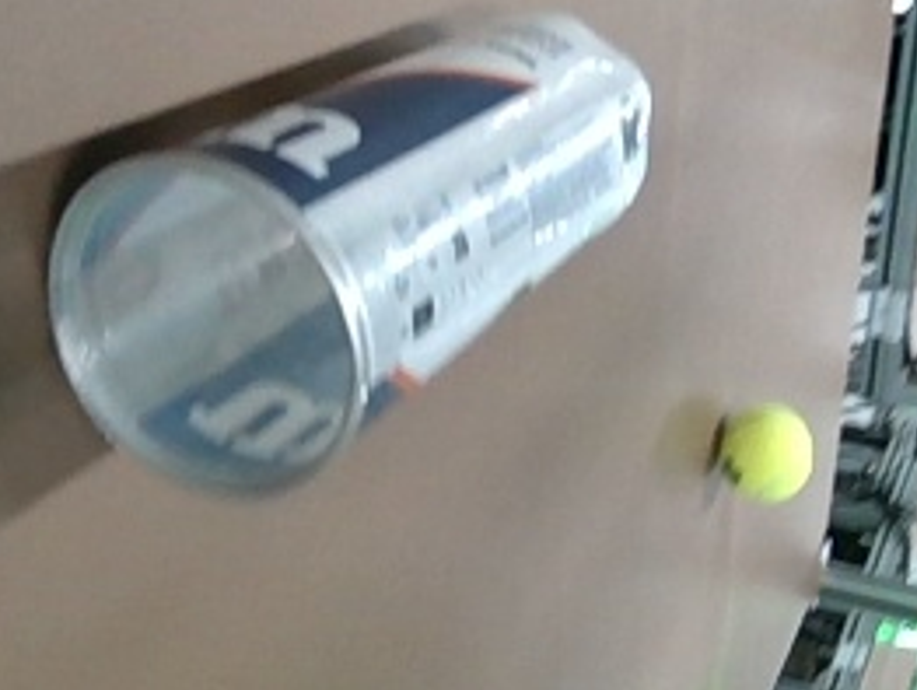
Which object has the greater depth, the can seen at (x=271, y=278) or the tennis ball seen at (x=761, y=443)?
tennis ball
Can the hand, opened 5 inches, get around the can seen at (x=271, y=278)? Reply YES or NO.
YES
